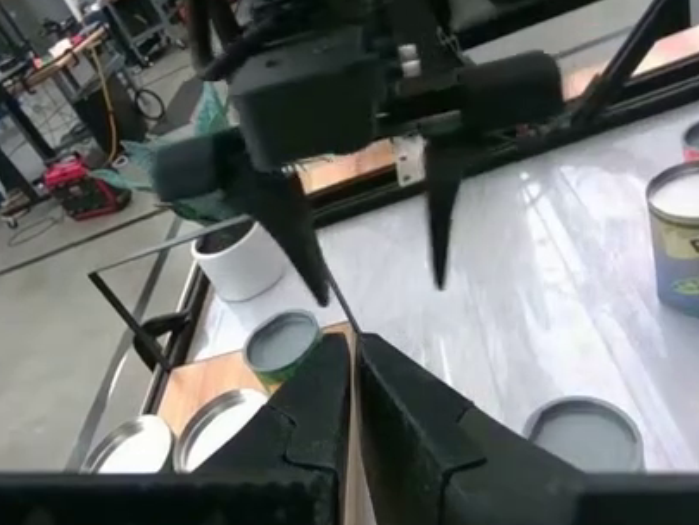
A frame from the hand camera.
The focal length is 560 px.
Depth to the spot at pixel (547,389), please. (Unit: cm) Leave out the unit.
43.2
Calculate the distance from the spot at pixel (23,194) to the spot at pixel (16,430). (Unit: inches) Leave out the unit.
105.3
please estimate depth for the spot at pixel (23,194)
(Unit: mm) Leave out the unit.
4232
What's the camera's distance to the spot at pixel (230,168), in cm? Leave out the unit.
25.7
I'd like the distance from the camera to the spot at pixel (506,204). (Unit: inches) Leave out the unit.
24.6
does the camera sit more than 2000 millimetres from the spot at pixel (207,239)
No.
